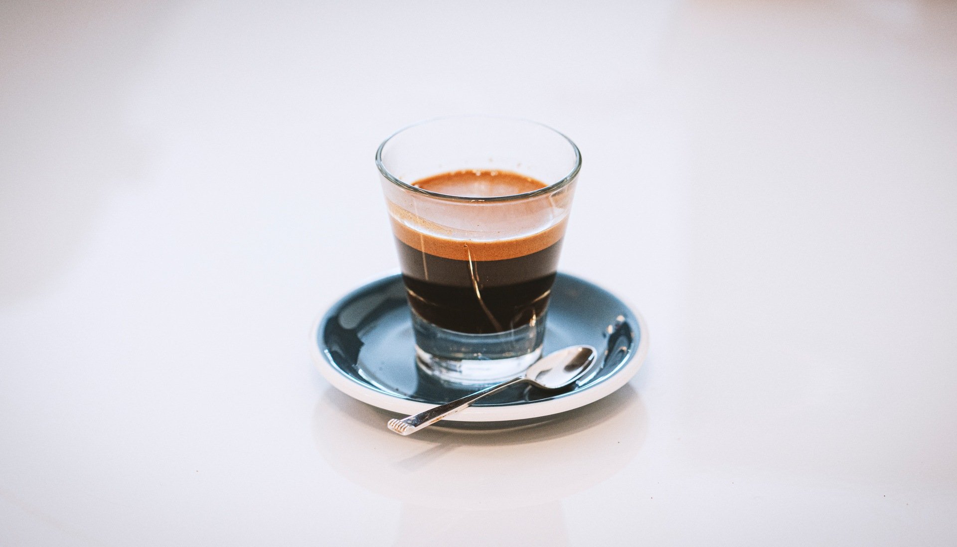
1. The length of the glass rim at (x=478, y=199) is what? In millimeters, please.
Roughly 82 millimeters.
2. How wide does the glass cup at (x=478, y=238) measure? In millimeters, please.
That'd be about 69 millimeters.
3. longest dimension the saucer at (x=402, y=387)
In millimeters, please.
143 millimeters end to end.
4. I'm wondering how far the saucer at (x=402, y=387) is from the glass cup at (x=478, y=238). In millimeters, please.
It's about 71 millimeters.
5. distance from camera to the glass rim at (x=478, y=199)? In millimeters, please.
Maybe 505 millimeters.
